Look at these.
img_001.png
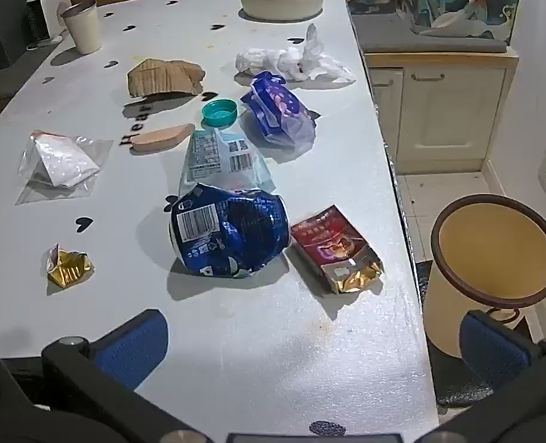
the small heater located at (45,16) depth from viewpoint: 143 centimeters
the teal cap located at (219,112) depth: 62 centimeters
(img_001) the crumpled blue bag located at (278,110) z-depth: 52 centimeters
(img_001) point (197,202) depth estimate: 40 centimeters
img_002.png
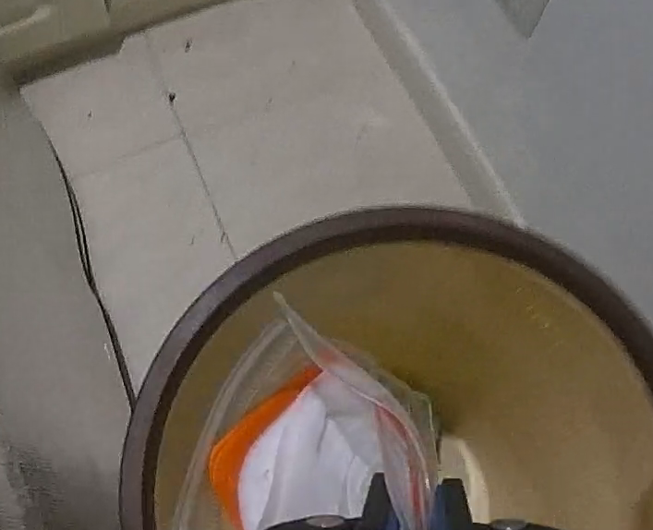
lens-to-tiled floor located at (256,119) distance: 92 centimeters
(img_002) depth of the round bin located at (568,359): 33 centimeters
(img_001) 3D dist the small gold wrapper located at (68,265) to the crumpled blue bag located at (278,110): 30 centimeters
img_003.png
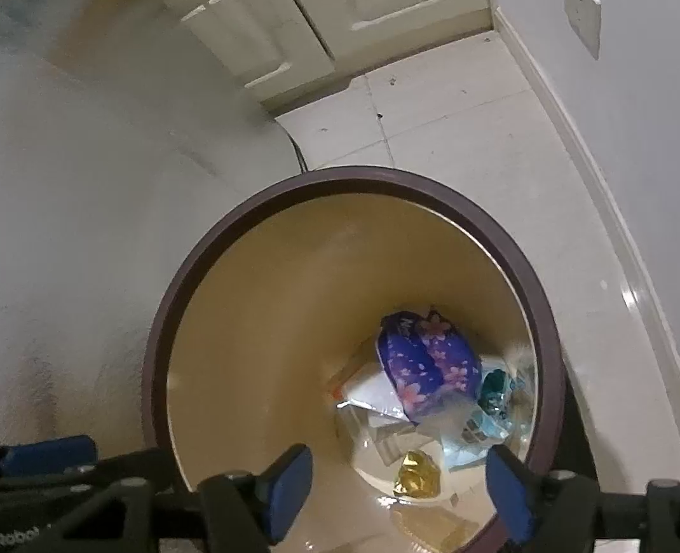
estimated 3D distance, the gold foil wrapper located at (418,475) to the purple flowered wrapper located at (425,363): 13 centimeters
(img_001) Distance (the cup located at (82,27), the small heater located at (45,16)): 88 centimeters
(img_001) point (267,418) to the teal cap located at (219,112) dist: 43 centimeters
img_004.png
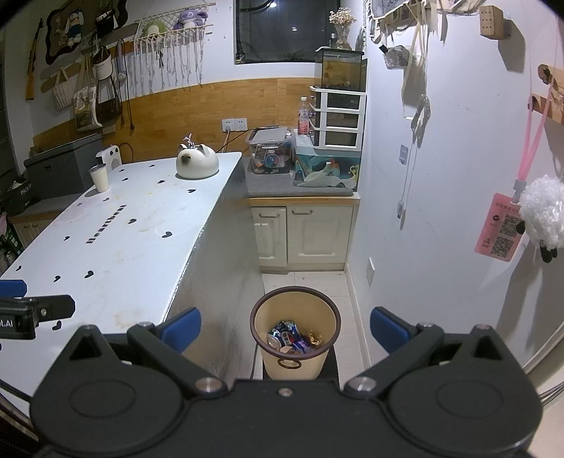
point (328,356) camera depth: 87 centimeters
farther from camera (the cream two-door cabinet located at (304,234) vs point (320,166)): The cream two-door cabinet located at (304,234)
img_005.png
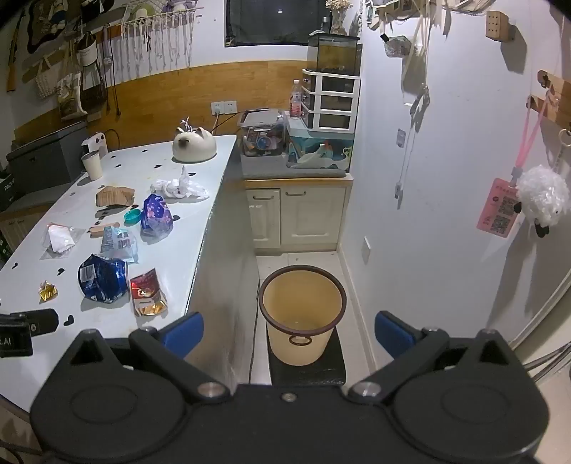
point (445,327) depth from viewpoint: 57 centimeters
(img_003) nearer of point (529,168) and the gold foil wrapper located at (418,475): The gold foil wrapper located at (418,475)
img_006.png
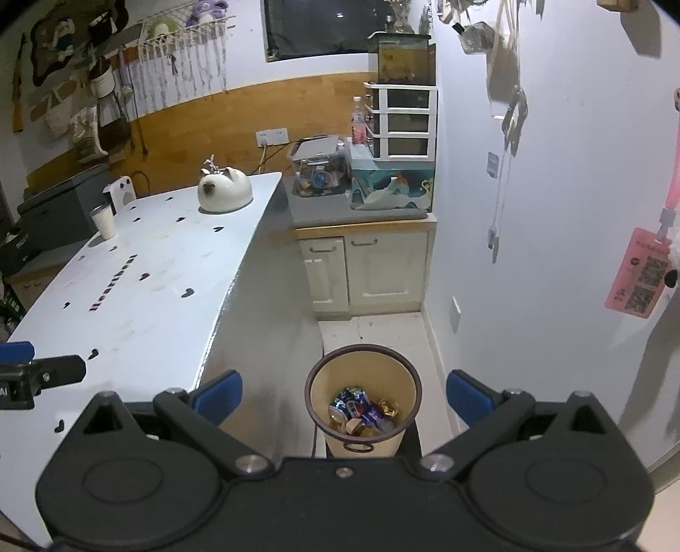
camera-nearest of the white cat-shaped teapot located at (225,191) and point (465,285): The white cat-shaped teapot located at (225,191)
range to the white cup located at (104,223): 77 centimeters
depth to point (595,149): 30 centimeters
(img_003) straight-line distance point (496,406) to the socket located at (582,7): 48 centimeters
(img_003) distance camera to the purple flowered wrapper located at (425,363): 40 centimeters
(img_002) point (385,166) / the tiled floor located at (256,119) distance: 19 centimeters
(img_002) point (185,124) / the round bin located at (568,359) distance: 71 centimeters
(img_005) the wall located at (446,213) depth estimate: 56 centimeters
